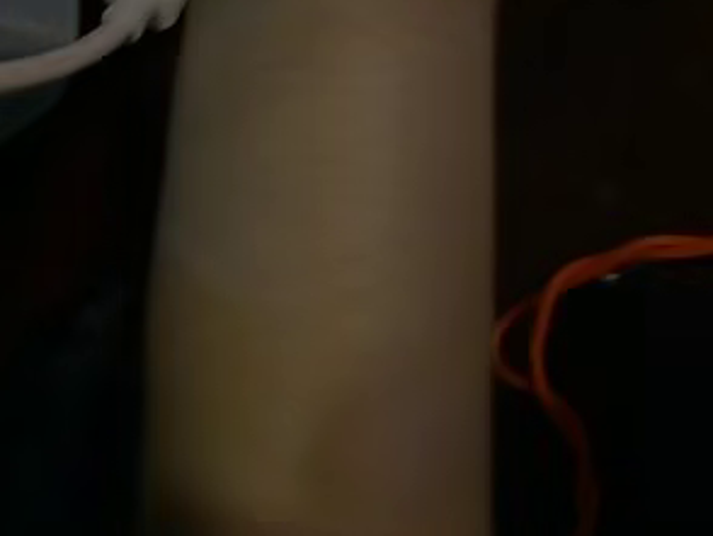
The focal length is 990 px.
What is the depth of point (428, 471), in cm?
8.3
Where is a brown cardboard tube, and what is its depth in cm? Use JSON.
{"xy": [326, 321], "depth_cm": 8.3}
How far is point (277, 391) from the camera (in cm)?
8.2
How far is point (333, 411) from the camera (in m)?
0.081
